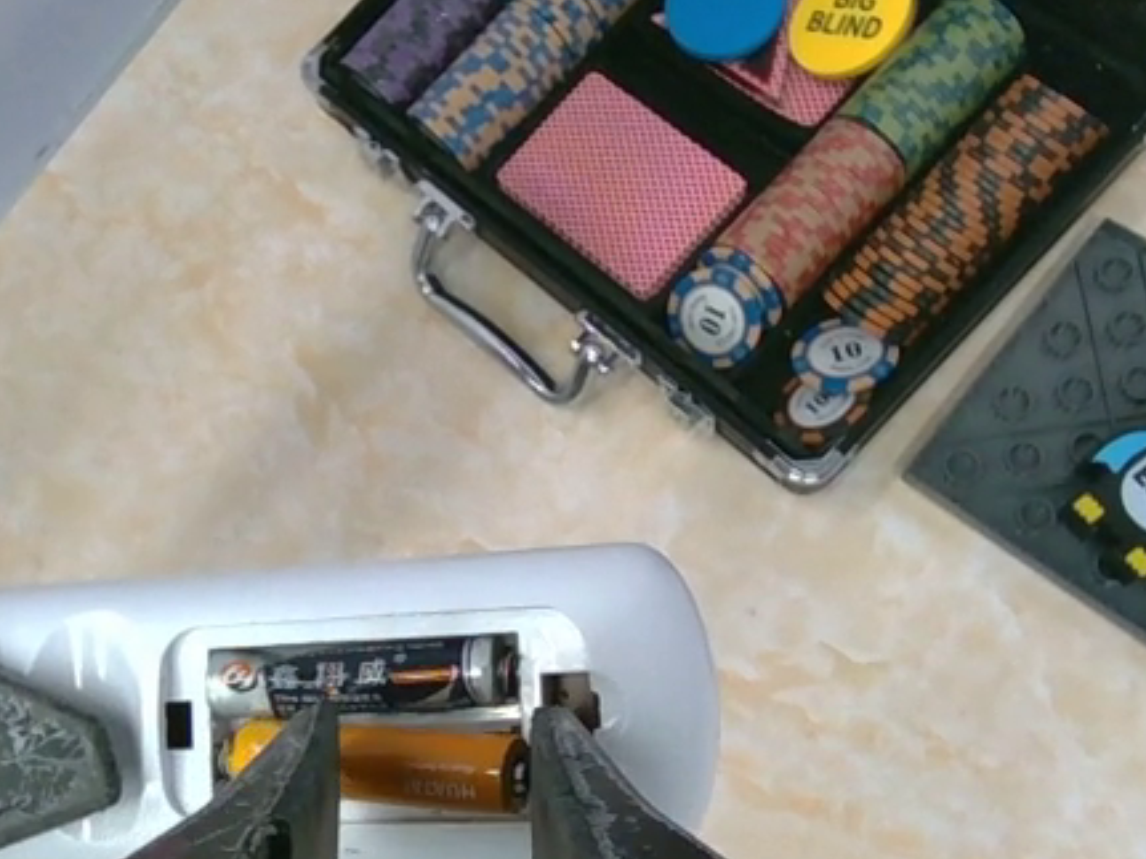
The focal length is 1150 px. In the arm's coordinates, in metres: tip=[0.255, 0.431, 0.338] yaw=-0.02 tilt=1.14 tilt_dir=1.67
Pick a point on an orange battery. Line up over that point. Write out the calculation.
Orange battery: pixel (421, 772)
Where the gripper would land: (439, 727)
Offset right in the picture ≈ -0.003 m
Offset up in the picture ≈ -0.006 m
Picture right, in the arm's axes = (cos(yaw), sin(yaw)) = (cos(-0.02), sin(-0.02)) = (1.000, -0.020)
Picture up, in the arm's axes = (-sin(yaw), cos(yaw)) = (0.020, 1.000)
Move = offset right × picture right + offset up × picture up = -0.003 × (1.000, -0.020) + (-0.006) × (0.020, 1.000) = (-0.003, -0.006) m
Target = tip + move = (0.255, 0.431) + (-0.003, -0.006) = (0.252, 0.425) m
Length of the move = √((-0.003)² + (-0.006)²) = 0.007 m
Lined up before moving (within 0.02 m)? 0.007 < 0.02, so yes
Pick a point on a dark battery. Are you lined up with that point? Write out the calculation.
Dark battery: pixel (368, 682)
Where the gripper would land: (439, 727)
Offset right in the picture ≈ -0.010 m
Offset up in the picture ≈ 0.007 m
Picture right, in the arm's axes = (cos(yaw), sin(yaw)) = (cos(-0.02), sin(-0.02)) = (1.000, -0.020)
Picture up, in the arm's axes = (-sin(yaw), cos(yaw)) = (0.020, 1.000)
Move = offset right × picture right + offset up × picture up = -0.010 × (1.000, -0.020) + 0.007 × (0.020, 1.000) = (-0.010, 0.007) m
Target = tip + move = (0.255, 0.431) + (-0.010, 0.007) = (0.245, 0.438) m
Length of the move = √((-0.010)² + 0.007²) = 0.012 m
Lined up (within 0.02 m)? 0.012 < 0.02, so yes
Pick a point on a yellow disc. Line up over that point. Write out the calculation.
Yellow disc: pixel (852, 14)
Where the gripper would land: (439, 727)
Offset right in the picture ≈ 0.099 m
Offset up in the picture ≈ 0.314 m
Picture right, in the arm's axes = (cos(yaw), sin(yaw)) = (cos(-0.02), sin(-0.02)) = (1.000, -0.020)
Picture up, in the arm's axes = (-sin(yaw), cos(yaw)) = (0.020, 1.000)
Move = offset right × picture right + offset up × picture up = 0.099 × (1.000, -0.020) + 0.314 × (0.020, 1.000) = (0.105, 0.312) m
Target = tip + move = (0.255, 0.431) + (0.105, 0.312) = (0.360, 0.743) m
Length of the move = √(0.105² + 0.312²) = 0.329 m
Lined up before moving (within 0.02 m)? 0.329 ≥ 0.02, so no
